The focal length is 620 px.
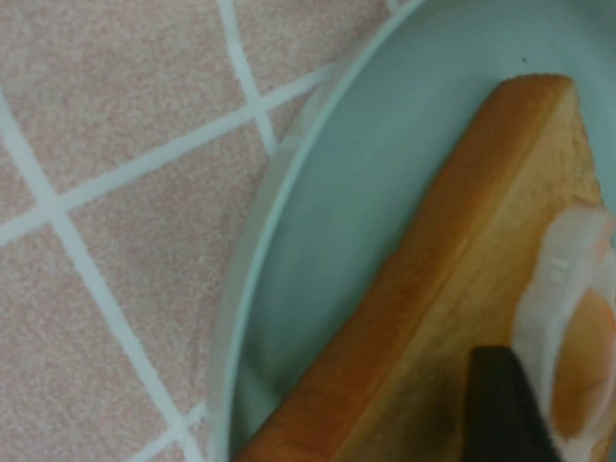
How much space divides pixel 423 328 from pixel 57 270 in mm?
63

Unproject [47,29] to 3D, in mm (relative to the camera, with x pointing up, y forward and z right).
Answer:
(29, 94, -38)

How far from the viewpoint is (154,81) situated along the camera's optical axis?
10.5 centimetres

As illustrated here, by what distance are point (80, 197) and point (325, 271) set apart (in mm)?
50

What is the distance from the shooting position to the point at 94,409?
10.6 centimetres

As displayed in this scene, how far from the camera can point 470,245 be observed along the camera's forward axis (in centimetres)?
12.3

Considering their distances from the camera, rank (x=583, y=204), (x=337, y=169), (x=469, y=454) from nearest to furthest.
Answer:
(x=469, y=454), (x=337, y=169), (x=583, y=204)

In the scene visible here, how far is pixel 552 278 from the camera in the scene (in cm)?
13.5

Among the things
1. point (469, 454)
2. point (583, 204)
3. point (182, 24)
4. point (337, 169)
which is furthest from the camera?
point (583, 204)

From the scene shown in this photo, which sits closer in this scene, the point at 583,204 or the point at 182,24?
the point at 182,24

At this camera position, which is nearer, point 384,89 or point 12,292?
point 12,292

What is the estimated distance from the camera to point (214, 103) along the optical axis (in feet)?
0.37

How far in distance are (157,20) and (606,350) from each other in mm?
129

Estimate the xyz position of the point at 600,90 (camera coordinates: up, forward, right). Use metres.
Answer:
(0.043, 0.184, 0.088)

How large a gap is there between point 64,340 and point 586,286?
0.11 m

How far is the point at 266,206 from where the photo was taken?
0.12m

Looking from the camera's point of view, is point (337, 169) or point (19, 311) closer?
point (19, 311)

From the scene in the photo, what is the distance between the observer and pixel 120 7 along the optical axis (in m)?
0.10

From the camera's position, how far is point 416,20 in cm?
13.2

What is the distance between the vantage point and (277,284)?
0.12 metres

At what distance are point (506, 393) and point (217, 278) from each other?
0.06 m

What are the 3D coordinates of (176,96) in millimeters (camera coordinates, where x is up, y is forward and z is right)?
(23, 108, -22)

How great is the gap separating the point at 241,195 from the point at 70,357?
0.04 meters
